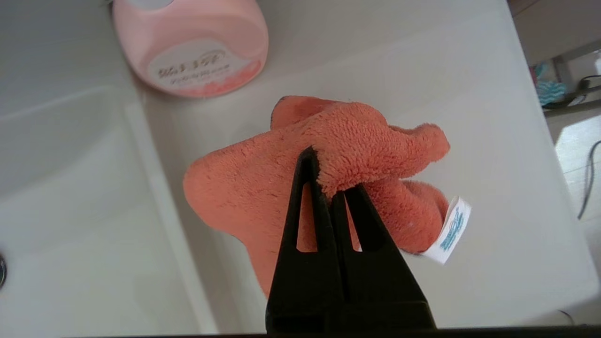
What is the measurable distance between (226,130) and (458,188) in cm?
25.0

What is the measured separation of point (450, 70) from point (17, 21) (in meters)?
0.45

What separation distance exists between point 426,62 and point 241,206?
26.8cm

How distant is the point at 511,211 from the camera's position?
0.31 m

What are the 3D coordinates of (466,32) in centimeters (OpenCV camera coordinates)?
(17.3, -14.5, 31.5)

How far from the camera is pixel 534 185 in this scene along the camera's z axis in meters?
0.31

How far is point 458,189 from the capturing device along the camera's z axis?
1.026ft

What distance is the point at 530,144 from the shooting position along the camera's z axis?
1.027 ft

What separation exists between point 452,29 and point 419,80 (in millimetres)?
64

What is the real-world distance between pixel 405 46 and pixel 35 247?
48.9 centimetres

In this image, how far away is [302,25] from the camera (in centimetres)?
32.3

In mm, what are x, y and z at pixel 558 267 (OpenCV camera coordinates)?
(271, 103, 315)

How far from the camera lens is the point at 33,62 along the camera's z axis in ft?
1.02

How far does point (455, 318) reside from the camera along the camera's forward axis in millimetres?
312

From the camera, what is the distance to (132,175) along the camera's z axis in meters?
0.34

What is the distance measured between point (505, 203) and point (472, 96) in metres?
0.12

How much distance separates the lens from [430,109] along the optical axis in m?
0.32

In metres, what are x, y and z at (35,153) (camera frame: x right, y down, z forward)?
(-0.311, -0.020, 0.349)
